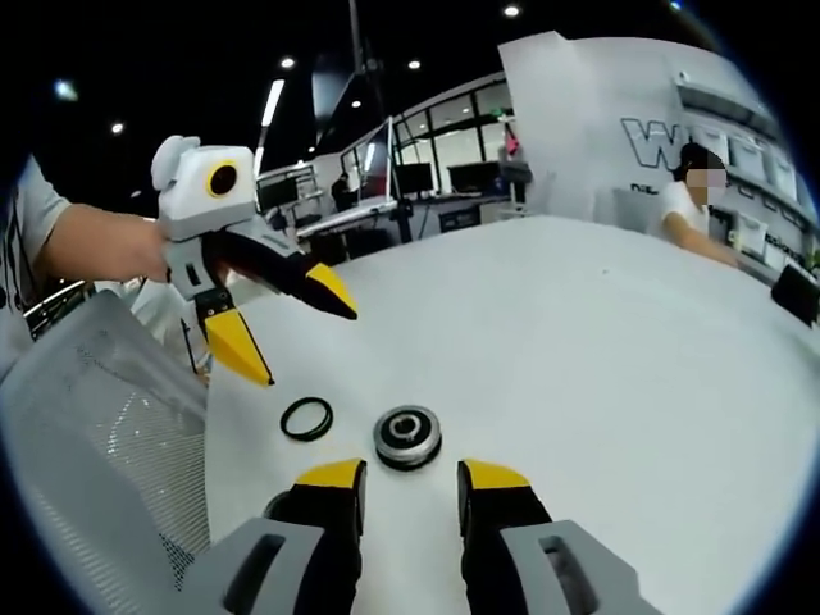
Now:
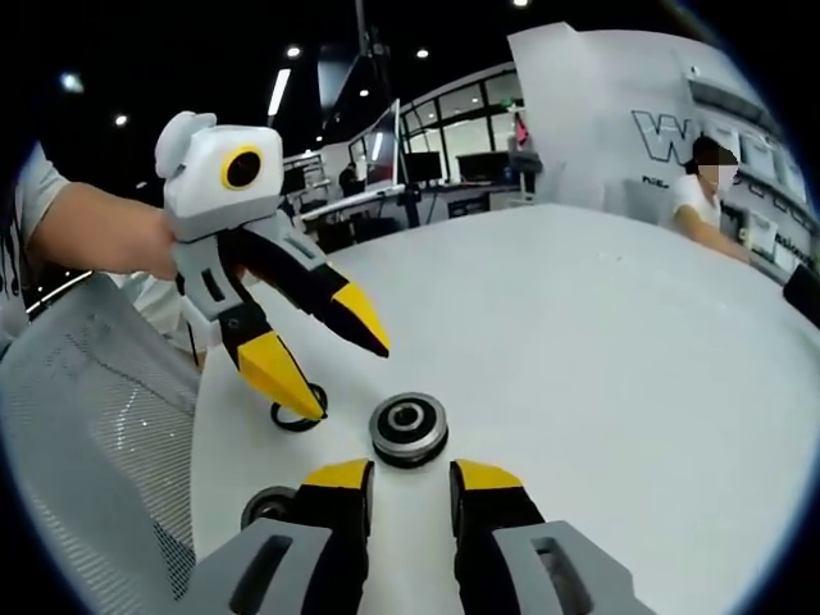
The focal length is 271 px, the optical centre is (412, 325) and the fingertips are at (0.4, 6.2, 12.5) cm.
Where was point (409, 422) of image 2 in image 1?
[408, 430]
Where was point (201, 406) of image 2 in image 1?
[210, 419]
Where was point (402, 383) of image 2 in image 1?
[400, 396]
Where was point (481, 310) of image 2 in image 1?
[472, 325]
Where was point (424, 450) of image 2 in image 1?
[422, 454]
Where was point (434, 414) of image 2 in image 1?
[430, 424]
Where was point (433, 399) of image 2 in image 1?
[429, 411]
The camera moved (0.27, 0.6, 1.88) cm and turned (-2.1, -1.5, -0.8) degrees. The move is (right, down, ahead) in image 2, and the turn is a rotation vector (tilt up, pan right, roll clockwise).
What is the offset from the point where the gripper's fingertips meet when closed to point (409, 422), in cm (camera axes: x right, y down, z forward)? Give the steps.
Match in image 1: (408, 430)
Lens distortion: small
Corrected for the turn = (408, 430) rotated by (2.1, 1.5, 0.8) degrees = (414, 419)
Parallax in x = 414 - 409 = 5 px, too small to triangulate
Estimated depth ≈ 13.1 cm
Right of the camera ≈ -0.2 cm
Down from the camera ≈ 4.9 cm
From the fingertips = (right, down, depth) - fingertips = (-0.2, 4.9, 13.1) - (0.4, 6.2, 12.5) = (-0.6, -1.3, 0.6) cm
Would closing now pinch that exact spot? maybe
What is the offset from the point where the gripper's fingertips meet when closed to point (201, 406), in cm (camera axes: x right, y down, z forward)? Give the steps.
Match in image 1: (210, 419)
Lens distortion: too large to triangulate
Estimated depth ≈ 18.3 cm
Right of the camera ≈ -19.1 cm
Down from the camera ≈ 7.3 cm
From the fingertips = (right, down, depth) - fingertips = (-19.1, 7.3, 18.3) - (0.4, 6.2, 12.5) = (-19.5, 1.1, 5.8) cm
Would closing now pinch that exact spot? no
